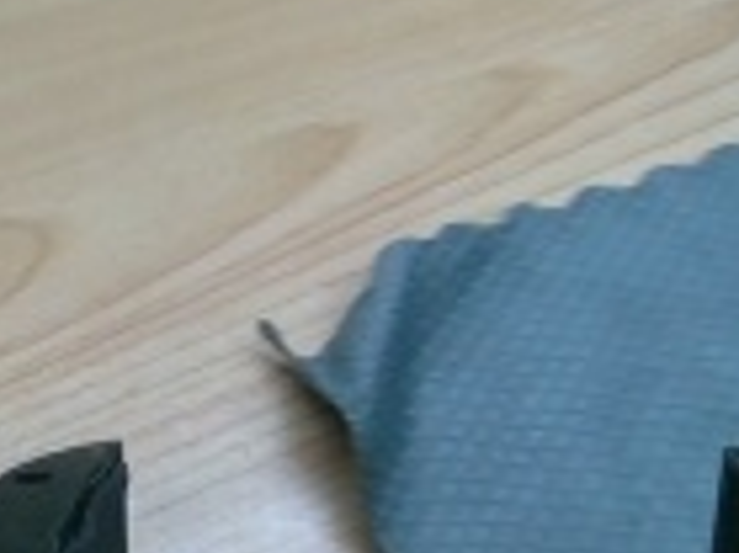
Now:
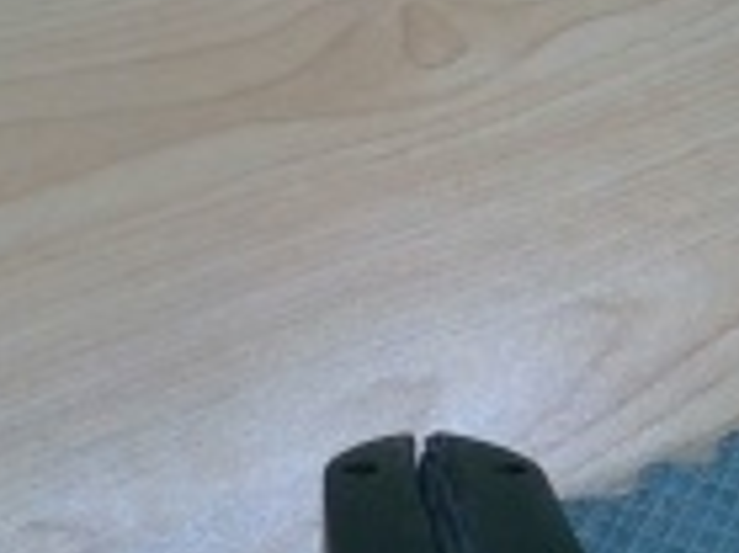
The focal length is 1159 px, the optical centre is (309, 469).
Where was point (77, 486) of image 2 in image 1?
[36, 197]
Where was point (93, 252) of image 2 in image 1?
[60, 32]
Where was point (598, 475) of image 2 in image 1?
[478, 206]
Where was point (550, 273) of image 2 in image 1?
[463, 51]
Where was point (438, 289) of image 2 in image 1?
[361, 62]
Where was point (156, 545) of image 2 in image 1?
[101, 240]
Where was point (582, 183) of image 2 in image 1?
out of view
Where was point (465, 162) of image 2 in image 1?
out of view
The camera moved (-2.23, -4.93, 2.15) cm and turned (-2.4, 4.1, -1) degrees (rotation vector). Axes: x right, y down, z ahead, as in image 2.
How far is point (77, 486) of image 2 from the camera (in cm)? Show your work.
Match in image 1: (36, 197)
Lens distortion: small
Without the rotation = (36, 197) rotated by (2.4, -4.1, 1) degrees = (-51, 134)
Disparity in y = 134 − 486 = -352 px
Pixels from centre = 134 − 469 = -335 px
Depth = (focal length × move down − pixels from centre × move ahead) / disparity = (1159 × (-4.93) − (-335) × 2.15) / (-352) = (-5713.87 − (-720.25)) / (-352) = -4993.62 / (-352) = 14.2 cm
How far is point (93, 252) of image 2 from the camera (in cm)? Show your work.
Match in image 1: (60, 32)
Lens distortion: small
Without the rotation = (60, 32) rotated by (2.4, -4.1, 1) degrees = (-25, -38)
Disparity in y = -38 − 252 = -290 px
Pixels from centre = -38 − 469 = -507 px
Depth = (focal length × move down − pixels from centre × move ahead) / disparity = (1159 × (-4.93) − (-507) × 2.15) / (-290) = (-5713.87 − (-1090.05)) / (-290) = -4623.82 / (-290) = 15.9 cm
